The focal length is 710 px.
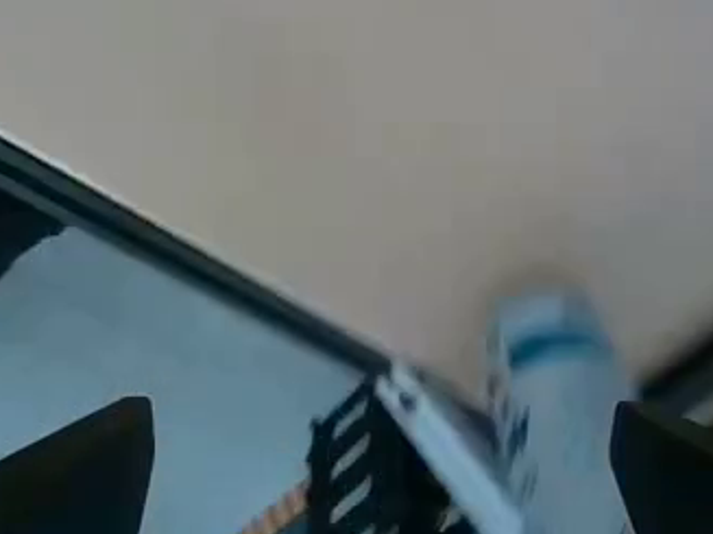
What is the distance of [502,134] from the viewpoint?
25.6 centimetres

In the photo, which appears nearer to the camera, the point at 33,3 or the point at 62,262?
the point at 33,3

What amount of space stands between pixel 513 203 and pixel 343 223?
0.065 m

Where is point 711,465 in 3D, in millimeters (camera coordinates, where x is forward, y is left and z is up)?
(84, -42, -23)

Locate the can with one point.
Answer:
(554, 467)

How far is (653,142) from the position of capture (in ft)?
0.834

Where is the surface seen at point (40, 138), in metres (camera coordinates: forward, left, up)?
(0.265, 0.120, 0.049)

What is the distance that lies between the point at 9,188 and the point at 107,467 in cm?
22.3

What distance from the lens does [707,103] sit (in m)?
0.246

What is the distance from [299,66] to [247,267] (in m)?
0.086

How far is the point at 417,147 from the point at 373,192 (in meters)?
0.024

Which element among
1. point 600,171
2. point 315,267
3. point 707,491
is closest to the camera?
point 707,491

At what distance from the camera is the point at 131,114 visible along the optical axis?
259 mm

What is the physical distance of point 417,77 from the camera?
24.7 cm

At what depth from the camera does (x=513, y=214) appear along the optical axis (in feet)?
0.892

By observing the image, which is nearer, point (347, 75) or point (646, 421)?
point (646, 421)

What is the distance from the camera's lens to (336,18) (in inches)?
9.36

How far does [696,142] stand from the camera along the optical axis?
0.254 m
